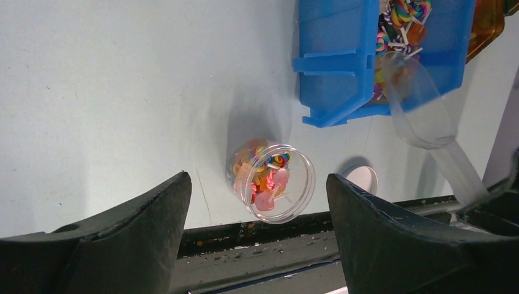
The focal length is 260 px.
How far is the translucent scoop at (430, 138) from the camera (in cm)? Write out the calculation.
Real span ~ 18.9 cm
Edges: (387, 52), (465, 205)
Span in the image = sqrt((465 - 387)**2 + (205 - 52)**2) = 172 px
Distance from the camera = focal length * real span / span in the image = 260 * 18.9 / 172 = 28.6 cm
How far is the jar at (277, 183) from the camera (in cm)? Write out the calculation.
Real span ~ 9.9 cm
Edges: (240, 146), (303, 209)
Span in the image = sqrt((303 - 240)**2 + (209 - 146)**2) = 89 px
Distance from the camera = focal length * real span / span in the image = 260 * 9.9 / 89 = 28.9 cm
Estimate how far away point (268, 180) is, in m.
0.292
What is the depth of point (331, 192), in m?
0.140
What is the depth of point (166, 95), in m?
0.256
